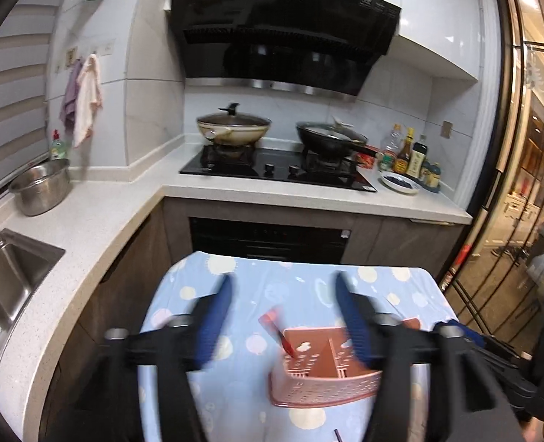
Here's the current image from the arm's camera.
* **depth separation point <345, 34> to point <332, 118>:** 500 mm.
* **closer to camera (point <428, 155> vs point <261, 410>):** Point <261, 410>.
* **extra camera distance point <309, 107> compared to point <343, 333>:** 859 mm.
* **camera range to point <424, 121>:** 1102 mm.
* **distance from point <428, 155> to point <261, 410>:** 1462 mm.
